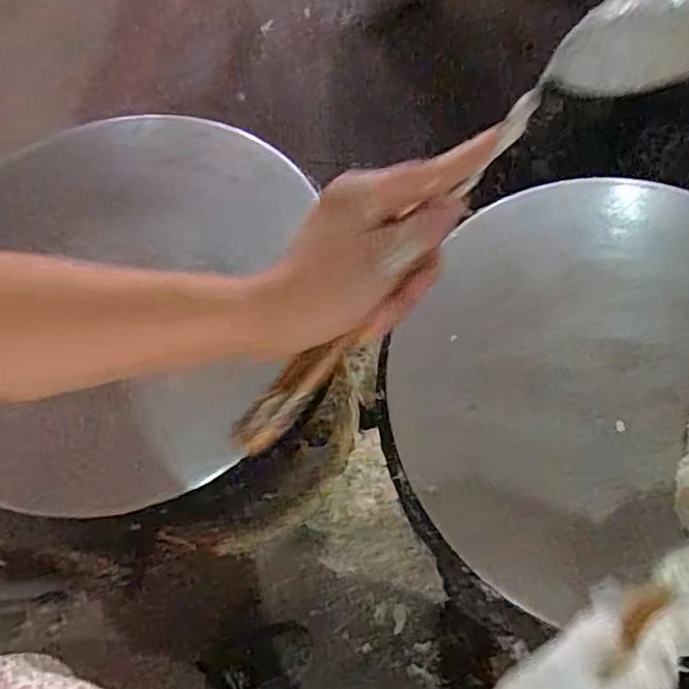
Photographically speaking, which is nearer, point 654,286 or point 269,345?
point 269,345

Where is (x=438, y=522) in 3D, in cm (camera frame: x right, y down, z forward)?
(7.0, 13.1, 46.9)

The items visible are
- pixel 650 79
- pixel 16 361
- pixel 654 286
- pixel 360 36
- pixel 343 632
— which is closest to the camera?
pixel 16 361

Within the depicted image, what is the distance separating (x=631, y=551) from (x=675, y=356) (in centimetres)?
15.7

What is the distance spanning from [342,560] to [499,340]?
54.2 cm

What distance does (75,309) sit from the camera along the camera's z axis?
32.6 cm

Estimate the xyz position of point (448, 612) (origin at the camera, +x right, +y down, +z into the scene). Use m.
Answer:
(0.201, 0.520, 1.238)

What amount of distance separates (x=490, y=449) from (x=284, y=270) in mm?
240

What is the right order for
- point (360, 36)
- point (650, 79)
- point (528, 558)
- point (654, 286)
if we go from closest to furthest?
1. point (650, 79)
2. point (528, 558)
3. point (654, 286)
4. point (360, 36)

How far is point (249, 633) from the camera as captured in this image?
4.167 ft

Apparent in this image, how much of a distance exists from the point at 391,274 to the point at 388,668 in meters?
1.118

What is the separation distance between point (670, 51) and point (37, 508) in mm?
533

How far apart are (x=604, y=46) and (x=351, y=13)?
2.149 meters

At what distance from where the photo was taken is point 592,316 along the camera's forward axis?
0.513m

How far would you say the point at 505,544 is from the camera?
0.456m

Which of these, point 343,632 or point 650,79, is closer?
point 650,79

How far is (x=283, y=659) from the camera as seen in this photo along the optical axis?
125.5 cm

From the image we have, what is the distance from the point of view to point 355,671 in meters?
1.235

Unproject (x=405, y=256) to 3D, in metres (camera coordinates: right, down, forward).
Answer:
(0.031, -0.045, 0.324)

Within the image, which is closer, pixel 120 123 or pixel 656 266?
pixel 656 266

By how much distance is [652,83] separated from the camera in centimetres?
37.7

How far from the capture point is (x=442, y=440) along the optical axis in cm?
48.8

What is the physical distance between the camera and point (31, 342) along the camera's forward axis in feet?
1.070
